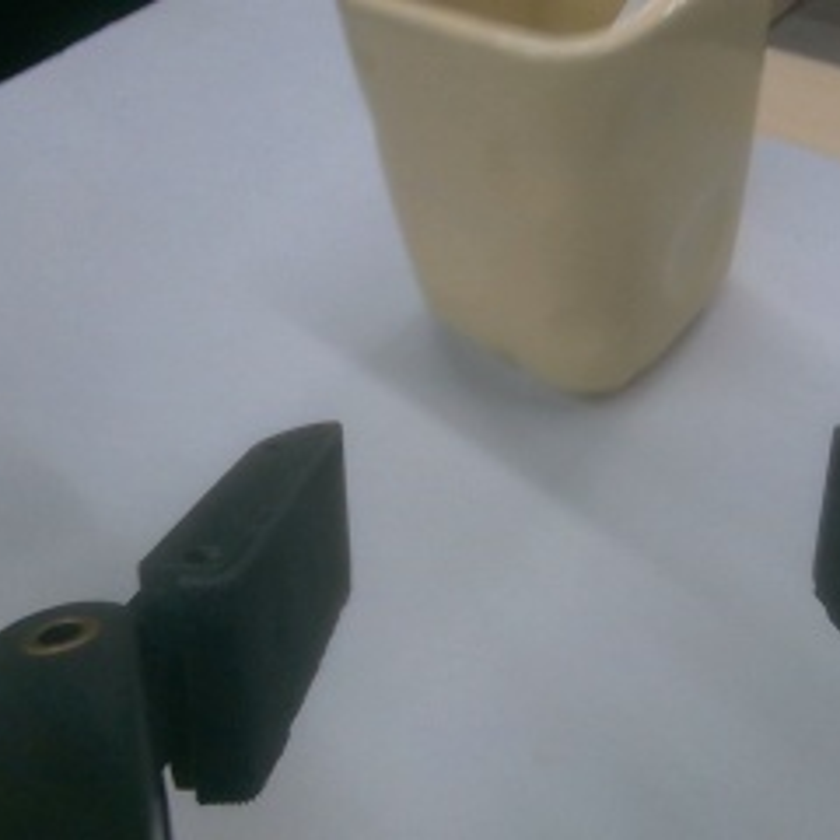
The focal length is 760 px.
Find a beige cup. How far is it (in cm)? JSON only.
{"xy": [565, 113], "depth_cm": 15.4}
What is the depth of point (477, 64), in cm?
15.8
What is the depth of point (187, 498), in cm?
22.6
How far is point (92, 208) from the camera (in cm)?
31.8
